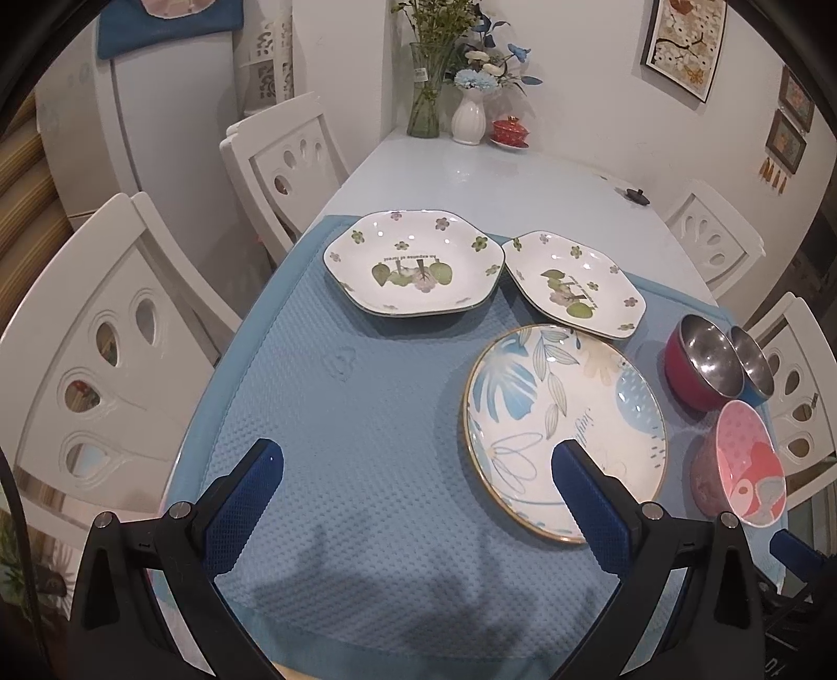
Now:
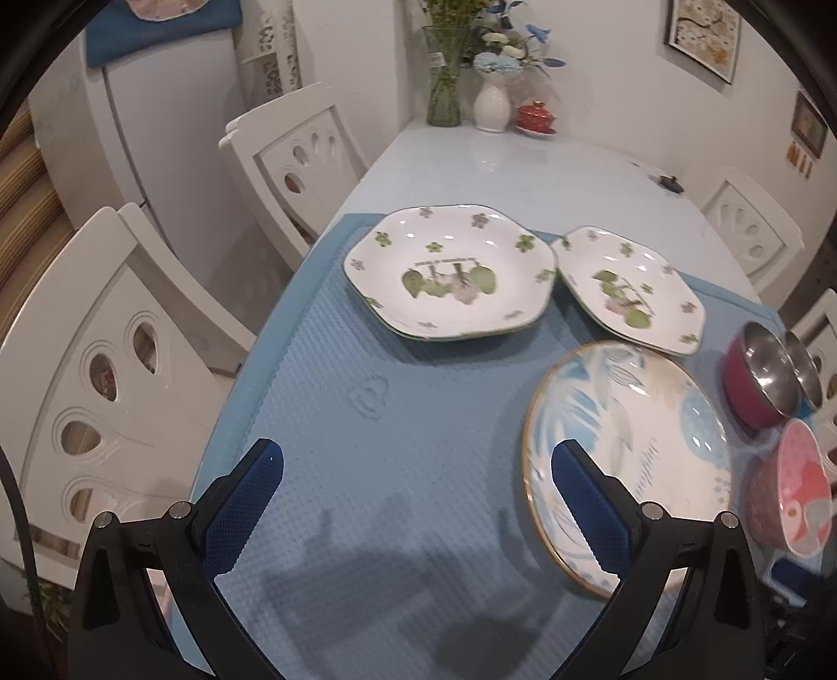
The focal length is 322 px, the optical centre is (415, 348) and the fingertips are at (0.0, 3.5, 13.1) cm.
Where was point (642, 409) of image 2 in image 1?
[578, 383]
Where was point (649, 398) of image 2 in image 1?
[586, 374]
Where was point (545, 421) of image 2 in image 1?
[485, 385]
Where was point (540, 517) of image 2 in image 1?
[478, 461]
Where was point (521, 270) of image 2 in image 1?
[474, 265]
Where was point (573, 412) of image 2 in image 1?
[512, 381]
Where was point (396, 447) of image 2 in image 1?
[360, 403]
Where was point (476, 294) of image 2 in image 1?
[433, 284]
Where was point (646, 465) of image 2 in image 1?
[581, 430]
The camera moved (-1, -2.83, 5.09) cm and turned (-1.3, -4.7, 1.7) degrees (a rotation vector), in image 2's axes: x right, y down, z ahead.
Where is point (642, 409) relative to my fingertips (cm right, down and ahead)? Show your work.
Match in image 1: (578, 383)
Lens distortion: too large to triangulate
Depth by eye ≈ 21.4 cm
Right of the camera ≈ 18.7 cm
Down from the camera ≈ 5.0 cm
From the fingertips = (right, down, depth) - fingertips = (18.7, 5.0, 21.4) - (0.0, 3.5, 13.1) = (18.7, 1.5, 8.3) cm
Between the fingers? no
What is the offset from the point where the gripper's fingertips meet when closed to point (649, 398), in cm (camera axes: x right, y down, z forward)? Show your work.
Match in image 1: (586, 374)
Lens distortion: too large to triangulate
Depth by eye ≈ 21.8 cm
Right of the camera ≈ 20.0 cm
Down from the camera ≈ 4.2 cm
From the fingertips = (right, down, depth) - fingertips = (20.0, 4.2, 21.8) - (0.0, 3.5, 13.1) = (20.0, 0.7, 8.7) cm
Between the fingers? no
